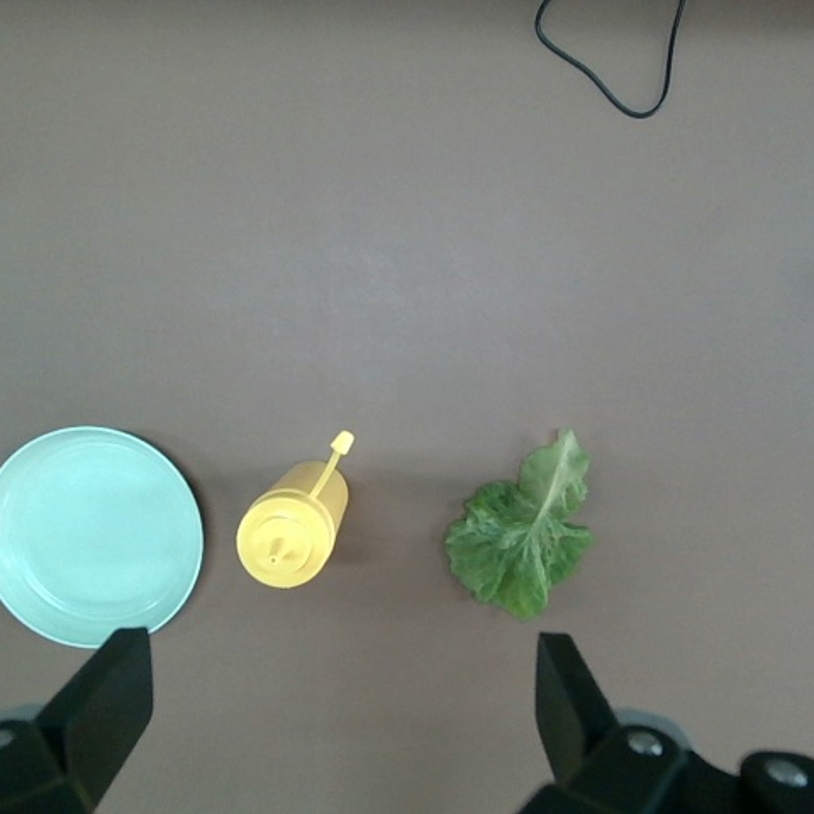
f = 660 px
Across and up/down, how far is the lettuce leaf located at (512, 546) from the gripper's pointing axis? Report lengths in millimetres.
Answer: right 120 mm and down 109 mm
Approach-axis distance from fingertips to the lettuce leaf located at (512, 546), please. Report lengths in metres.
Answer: about 0.405 m
